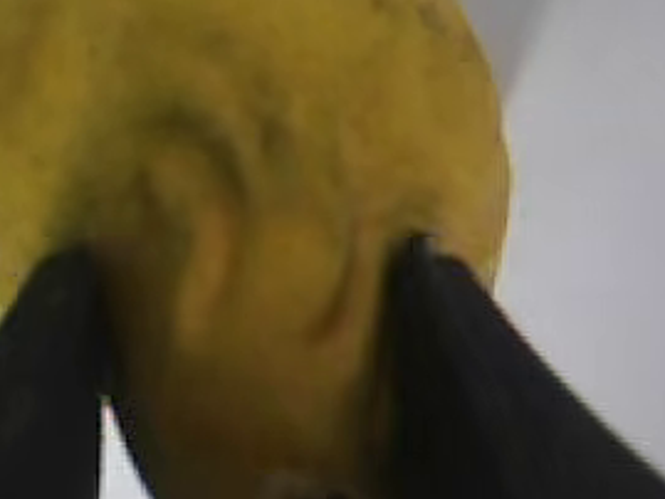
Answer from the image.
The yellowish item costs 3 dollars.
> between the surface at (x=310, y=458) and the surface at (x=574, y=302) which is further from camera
surface at (x=574, y=302)
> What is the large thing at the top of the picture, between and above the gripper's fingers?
A rounded, yellowish-brown object
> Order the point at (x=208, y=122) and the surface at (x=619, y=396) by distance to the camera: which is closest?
point at (x=208, y=122)
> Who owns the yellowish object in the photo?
I can't tell from the photo who owns it.
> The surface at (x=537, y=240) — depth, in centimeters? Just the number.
19.0
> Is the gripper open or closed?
Open, with its fingers apart
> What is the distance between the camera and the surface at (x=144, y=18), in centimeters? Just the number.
11.9
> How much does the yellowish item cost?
The yellowish item costs 3 dollars.
